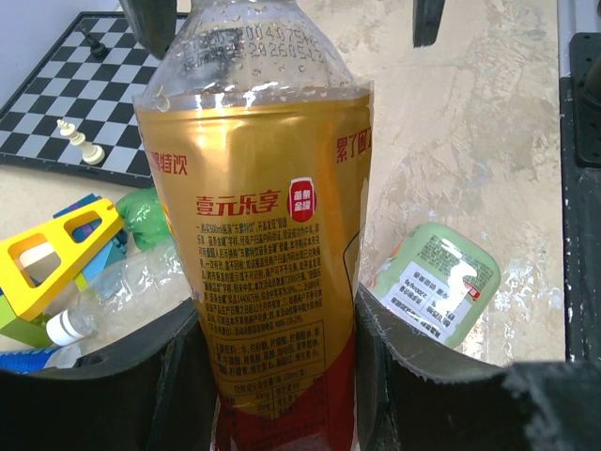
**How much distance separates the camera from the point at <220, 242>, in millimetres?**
81

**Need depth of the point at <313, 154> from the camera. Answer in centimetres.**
7.9

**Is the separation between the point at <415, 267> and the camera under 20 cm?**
Nope

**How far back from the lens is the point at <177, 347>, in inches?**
3.2

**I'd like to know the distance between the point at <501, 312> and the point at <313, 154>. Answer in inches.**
12.4

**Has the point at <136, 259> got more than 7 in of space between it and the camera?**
Yep

